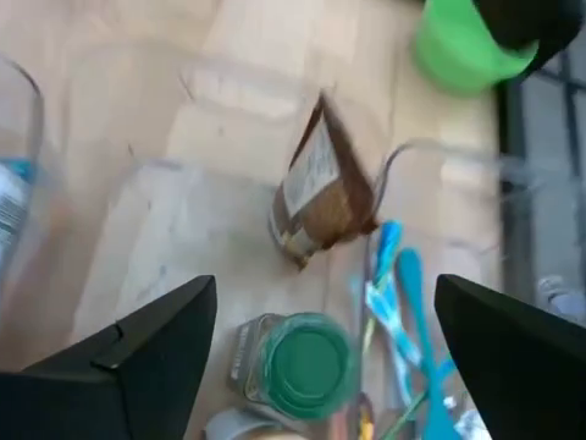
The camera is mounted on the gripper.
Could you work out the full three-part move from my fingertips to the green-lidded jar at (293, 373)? 0 inches left, 2 inches down, 1 inch forward.
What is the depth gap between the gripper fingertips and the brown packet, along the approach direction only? 4 inches.
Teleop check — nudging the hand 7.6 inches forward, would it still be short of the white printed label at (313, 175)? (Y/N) N.
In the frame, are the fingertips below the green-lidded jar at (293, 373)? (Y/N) N.
